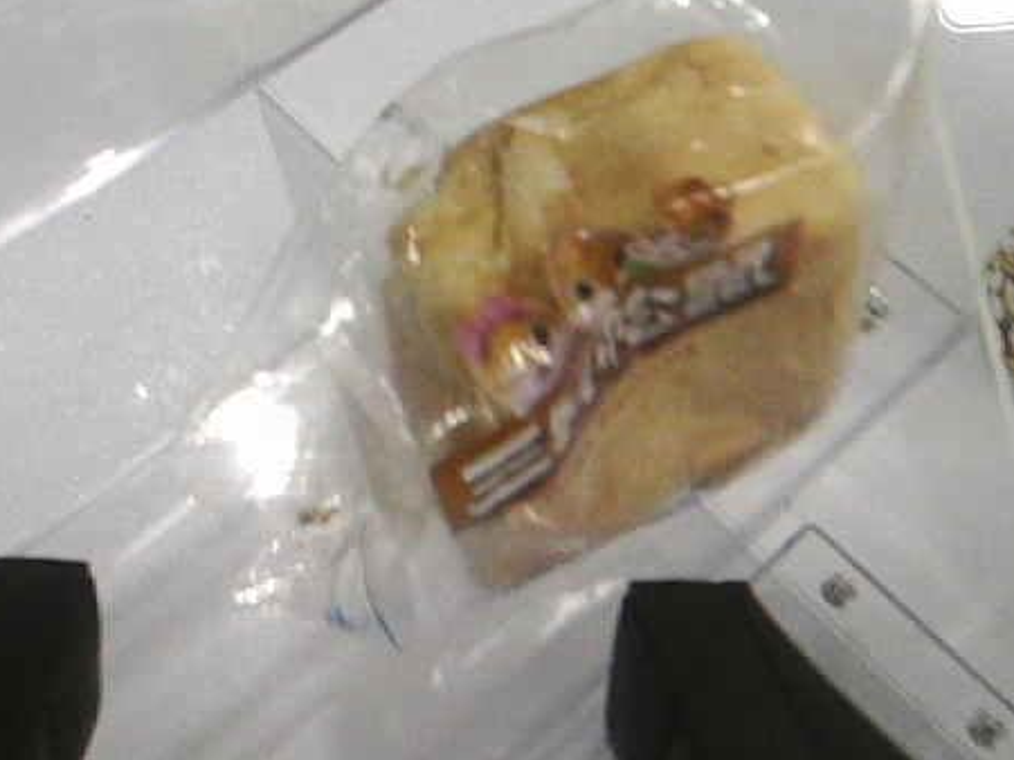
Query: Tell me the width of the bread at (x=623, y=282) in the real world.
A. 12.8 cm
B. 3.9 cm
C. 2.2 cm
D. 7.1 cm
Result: D
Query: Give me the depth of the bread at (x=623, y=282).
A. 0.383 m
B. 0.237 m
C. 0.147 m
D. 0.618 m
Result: C
